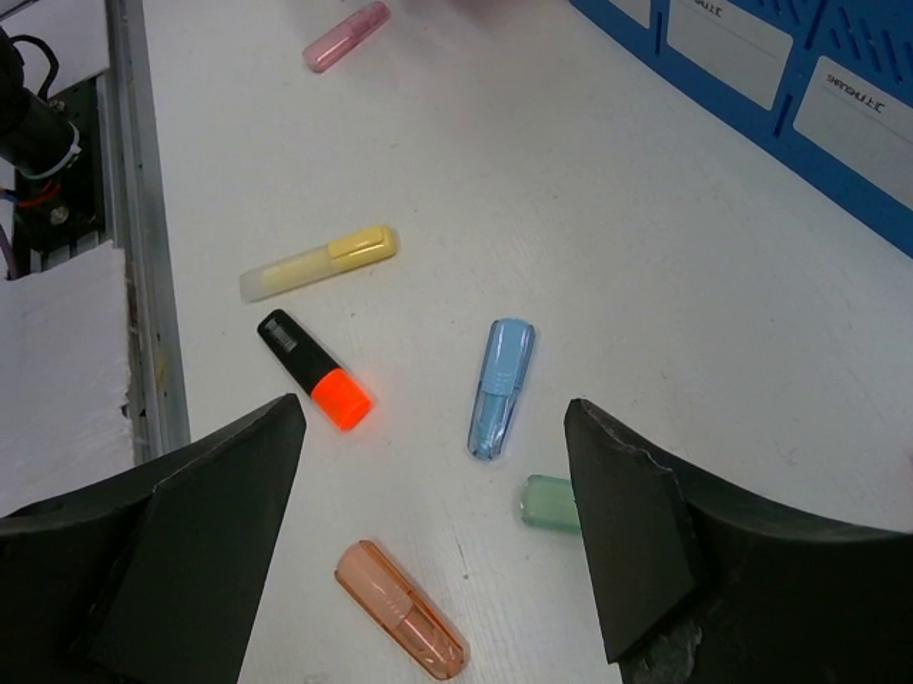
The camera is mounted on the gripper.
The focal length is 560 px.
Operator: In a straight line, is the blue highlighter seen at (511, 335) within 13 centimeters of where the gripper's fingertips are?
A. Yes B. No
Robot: B
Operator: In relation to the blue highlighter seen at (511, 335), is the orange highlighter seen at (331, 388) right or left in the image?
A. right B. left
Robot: B
